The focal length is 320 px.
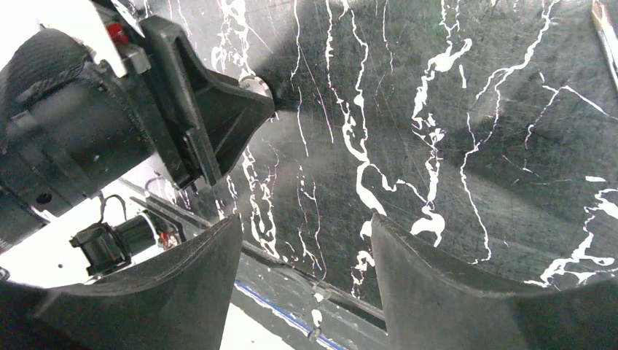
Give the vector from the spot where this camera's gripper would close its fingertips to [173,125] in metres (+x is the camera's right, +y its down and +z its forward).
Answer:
(-0.073, -0.048, 0.023)

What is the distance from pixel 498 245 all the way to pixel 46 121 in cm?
23.7

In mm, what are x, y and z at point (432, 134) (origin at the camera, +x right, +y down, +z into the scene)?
(70, -25, 180)

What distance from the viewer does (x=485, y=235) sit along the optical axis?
0.182 metres

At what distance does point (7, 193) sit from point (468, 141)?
0.711 ft

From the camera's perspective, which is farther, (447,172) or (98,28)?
(447,172)

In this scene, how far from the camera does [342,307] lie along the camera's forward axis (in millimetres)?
309

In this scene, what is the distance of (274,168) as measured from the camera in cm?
28.7

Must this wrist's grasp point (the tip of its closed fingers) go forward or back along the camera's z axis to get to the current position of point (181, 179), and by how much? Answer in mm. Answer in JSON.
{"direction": "forward", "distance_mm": 38}

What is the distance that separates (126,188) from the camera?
2.046ft

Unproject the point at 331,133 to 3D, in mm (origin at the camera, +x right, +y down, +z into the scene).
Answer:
(16, -32, 227)

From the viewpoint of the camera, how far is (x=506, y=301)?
47 millimetres

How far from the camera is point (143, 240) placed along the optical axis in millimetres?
539

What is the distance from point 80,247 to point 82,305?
521 mm

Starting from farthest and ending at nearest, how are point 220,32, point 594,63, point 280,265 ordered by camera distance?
point 280,265 > point 220,32 > point 594,63

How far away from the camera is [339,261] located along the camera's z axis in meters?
0.278

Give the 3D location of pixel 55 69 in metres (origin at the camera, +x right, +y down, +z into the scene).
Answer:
(-0.111, -0.047, 0.136)

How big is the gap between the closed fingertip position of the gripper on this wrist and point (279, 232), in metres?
0.179

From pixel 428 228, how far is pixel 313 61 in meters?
0.135

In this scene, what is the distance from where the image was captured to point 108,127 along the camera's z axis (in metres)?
0.152

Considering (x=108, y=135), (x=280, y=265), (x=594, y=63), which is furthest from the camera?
(x=280, y=265)

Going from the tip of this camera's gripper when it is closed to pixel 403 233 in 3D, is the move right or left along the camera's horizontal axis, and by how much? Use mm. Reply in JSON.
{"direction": "right", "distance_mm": 35}

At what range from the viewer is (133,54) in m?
0.134

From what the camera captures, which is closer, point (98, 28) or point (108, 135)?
point (98, 28)

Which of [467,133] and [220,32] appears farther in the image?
[220,32]

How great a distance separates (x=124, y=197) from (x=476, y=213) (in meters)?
0.678

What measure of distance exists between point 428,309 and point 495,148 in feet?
0.382
